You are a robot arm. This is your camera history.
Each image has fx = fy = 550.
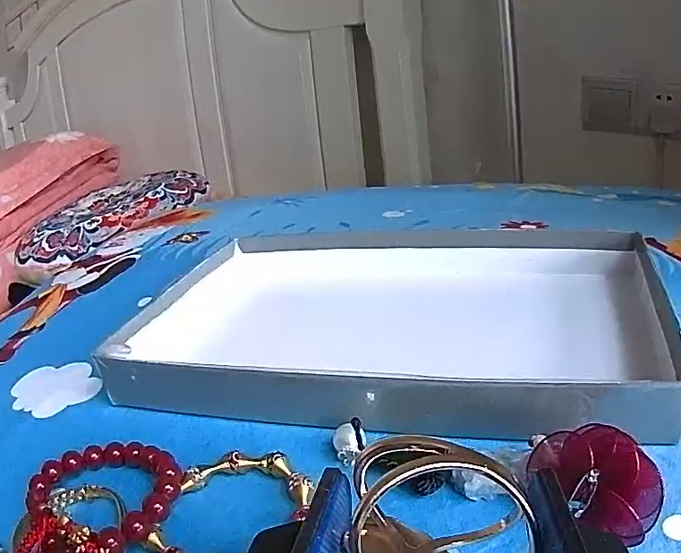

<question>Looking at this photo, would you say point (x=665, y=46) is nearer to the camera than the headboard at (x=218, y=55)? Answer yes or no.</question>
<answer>Yes.</answer>
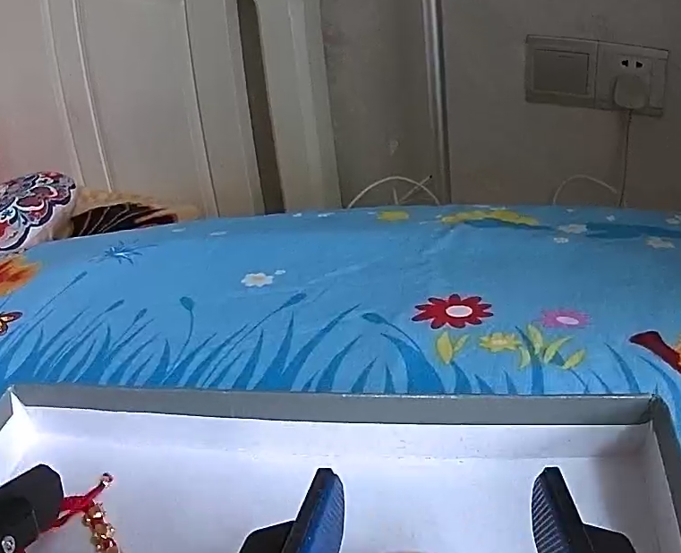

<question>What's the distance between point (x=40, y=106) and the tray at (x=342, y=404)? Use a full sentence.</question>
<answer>The real-world distance between point (x=40, y=106) and the tray at (x=342, y=404) is approximately 1.015 m.</answer>
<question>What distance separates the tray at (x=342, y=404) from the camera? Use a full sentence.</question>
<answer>The scene depth at the tray at (x=342, y=404) is 0.199 m.</answer>
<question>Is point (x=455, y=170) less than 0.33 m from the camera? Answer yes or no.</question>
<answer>No.</answer>
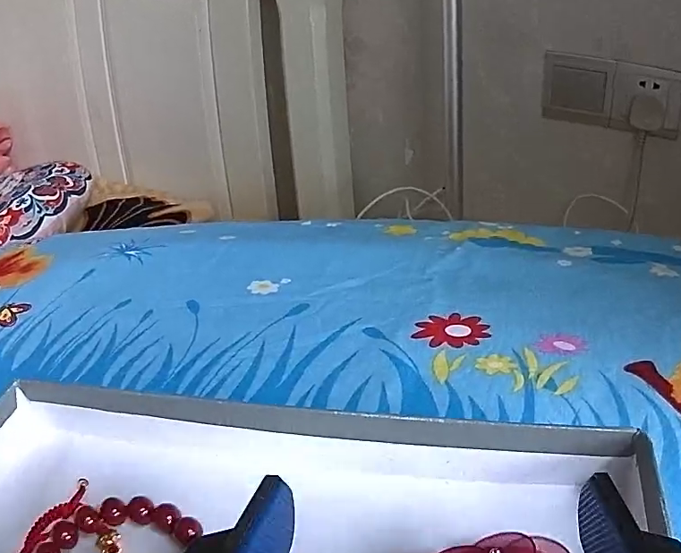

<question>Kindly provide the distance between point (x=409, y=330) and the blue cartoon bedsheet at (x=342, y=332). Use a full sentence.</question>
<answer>Going straight from point (x=409, y=330) to the blue cartoon bedsheet at (x=342, y=332) covers 0.037 m.</answer>
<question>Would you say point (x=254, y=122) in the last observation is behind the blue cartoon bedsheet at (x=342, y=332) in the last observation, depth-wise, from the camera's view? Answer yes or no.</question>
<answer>Yes.</answer>
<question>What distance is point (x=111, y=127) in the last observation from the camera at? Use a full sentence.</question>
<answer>The estimated depth of point (x=111, y=127) in the last observation from the camera is 0.923 m.</answer>
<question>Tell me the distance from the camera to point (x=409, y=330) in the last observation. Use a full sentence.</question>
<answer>The scene depth at point (x=409, y=330) in the last observation is 0.297 m.</answer>
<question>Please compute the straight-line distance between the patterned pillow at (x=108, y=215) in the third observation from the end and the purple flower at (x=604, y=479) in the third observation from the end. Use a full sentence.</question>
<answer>distance from the patterned pillow at (x=108, y=215) in the third observation from the end to the purple flower at (x=604, y=479) in the third observation from the end is roughly 0.836 m</answer>
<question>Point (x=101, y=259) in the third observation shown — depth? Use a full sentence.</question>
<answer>The scene depth at point (x=101, y=259) in the third observation shown is 0.410 m.</answer>
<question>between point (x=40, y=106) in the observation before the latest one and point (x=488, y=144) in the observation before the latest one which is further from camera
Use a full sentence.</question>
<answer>Between point (x=40, y=106) in the observation before the latest one and point (x=488, y=144) in the observation before the latest one, the more distant from the lens is point (x=40, y=106) in the observation before the latest one.</answer>
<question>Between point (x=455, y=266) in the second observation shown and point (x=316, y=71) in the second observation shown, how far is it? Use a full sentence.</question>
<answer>Point (x=455, y=266) in the second observation shown lies at a distance from point (x=316, y=71) in the second observation shown of about 0.466 m.</answer>
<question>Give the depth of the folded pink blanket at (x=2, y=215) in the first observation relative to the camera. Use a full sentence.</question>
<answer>Measured from the camera, the folded pink blanket at (x=2, y=215) in the first observation is 1.038 m away.</answer>
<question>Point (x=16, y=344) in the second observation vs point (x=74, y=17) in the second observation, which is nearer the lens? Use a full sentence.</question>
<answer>Checking point (x=16, y=344) in the second observation against point (x=74, y=17) in the second observation, the one with less depth is point (x=16, y=344) in the second observation.</answer>
